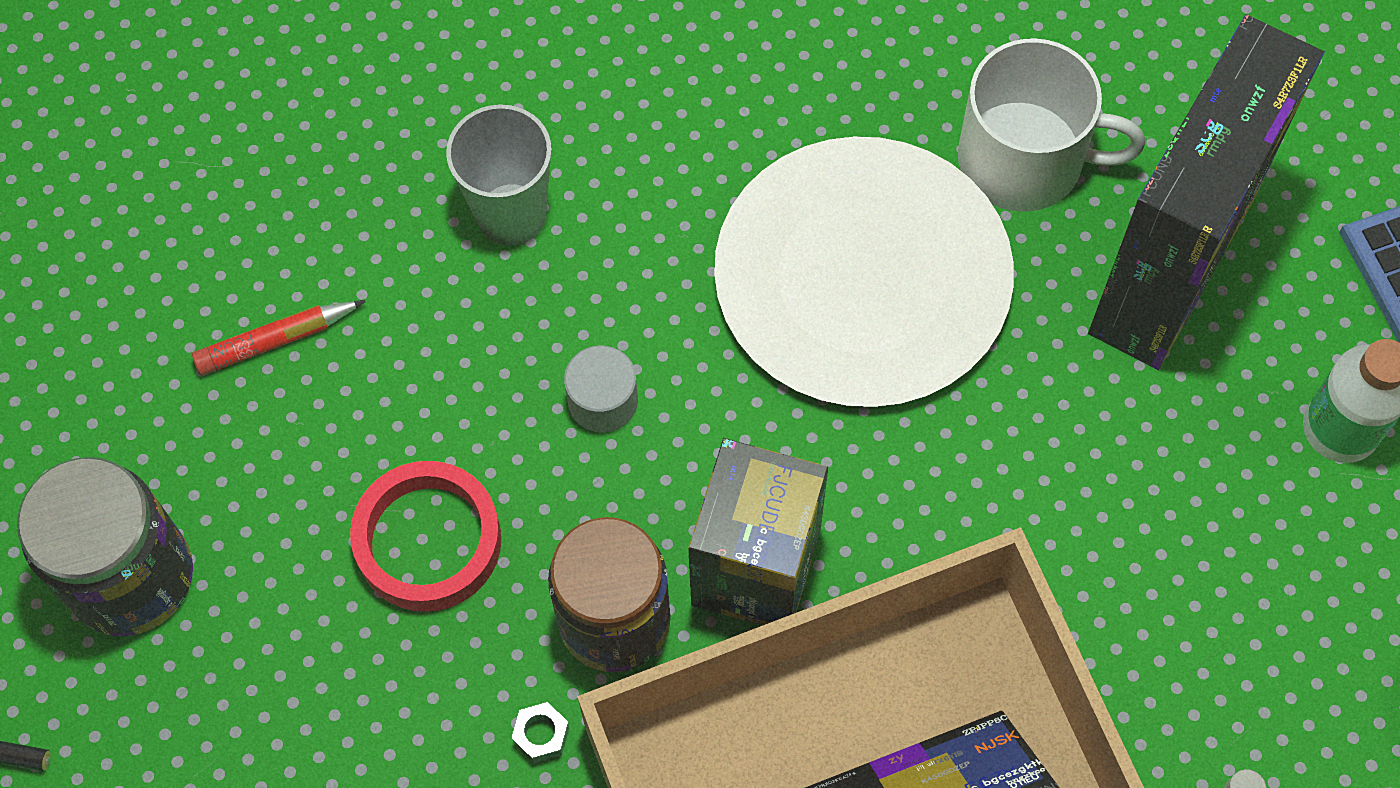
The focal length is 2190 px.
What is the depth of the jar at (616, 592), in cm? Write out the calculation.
Actual size ≈ 7.1 cm
Opposite edges: (554, 608), (666, 580)
Size in pixels = √((666 − 554)² + (608 − 580)²) = 115 px
Depth = focal length × actual size / size in pixels = 2190 × 7.1 / 115 = 135.2 cm
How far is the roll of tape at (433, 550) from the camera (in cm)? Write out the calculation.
Actual size ≈ 10.2 cm
Opposite edges: (393, 469), (459, 602)
Size in pixels = √((459 − 393)² + (602 − 469)²) = 148 px
Depth = focal length × actual size / size in pixels = 2190 × 10.2 / 148 = 150.9 cm
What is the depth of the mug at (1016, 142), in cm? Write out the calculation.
Actual size ≈ 11.1 cm
Opposite edges: (971, 179), (1096, 78)
Size in pixels = √((1096 − 971)² + (179 − 78)²) = 161 px
Depth = focal length × actual size / size in pixels = 2190 × 11.1 / 161 = 151.0 cm
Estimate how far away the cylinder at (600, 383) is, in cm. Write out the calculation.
Actual size ≈ 5.8 cm
Opposite edges: (596, 346), (606, 431)
Size in pixels = √((606 − 596)² + (431 − 346)²) = 86 px
Depth = focal length × actual size / size in pixels = 2190 × 5.8 / 86 = 147.7 cm
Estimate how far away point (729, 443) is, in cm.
136.3
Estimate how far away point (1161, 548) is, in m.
1.460
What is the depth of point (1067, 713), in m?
1.408
